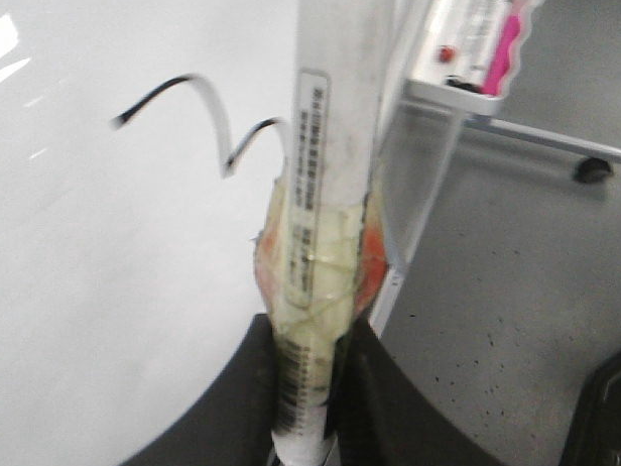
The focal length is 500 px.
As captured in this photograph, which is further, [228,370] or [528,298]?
[528,298]

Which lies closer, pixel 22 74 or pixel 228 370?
pixel 228 370

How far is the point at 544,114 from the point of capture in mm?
1139

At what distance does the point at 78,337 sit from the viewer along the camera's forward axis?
19.3 centimetres

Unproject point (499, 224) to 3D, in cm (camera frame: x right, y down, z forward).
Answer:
(41.2, -1.9, 108.8)

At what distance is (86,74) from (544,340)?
99.9 cm

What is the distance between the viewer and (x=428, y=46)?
1.497ft

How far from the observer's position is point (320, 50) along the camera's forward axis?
74 millimetres

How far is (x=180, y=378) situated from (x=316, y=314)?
0.481 ft

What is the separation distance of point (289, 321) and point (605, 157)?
1.11 metres

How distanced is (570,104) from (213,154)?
1143mm

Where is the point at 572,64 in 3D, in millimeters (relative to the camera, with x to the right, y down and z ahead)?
(616, -398, 1165)

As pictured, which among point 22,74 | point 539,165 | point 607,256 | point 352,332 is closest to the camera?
point 352,332

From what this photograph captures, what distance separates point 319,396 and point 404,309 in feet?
3.29

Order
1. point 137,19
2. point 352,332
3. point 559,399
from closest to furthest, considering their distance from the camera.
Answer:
point 352,332, point 137,19, point 559,399

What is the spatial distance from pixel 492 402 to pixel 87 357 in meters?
0.93

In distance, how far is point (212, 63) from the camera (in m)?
0.21

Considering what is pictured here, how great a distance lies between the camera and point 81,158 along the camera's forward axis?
187 millimetres

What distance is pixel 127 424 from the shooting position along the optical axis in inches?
8.17

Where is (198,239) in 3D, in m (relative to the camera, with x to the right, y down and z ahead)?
(-0.049, 0.003, 0.219)

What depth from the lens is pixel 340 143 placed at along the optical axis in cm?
8.0

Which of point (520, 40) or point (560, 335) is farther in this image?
point (560, 335)

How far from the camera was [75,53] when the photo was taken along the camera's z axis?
0.18m
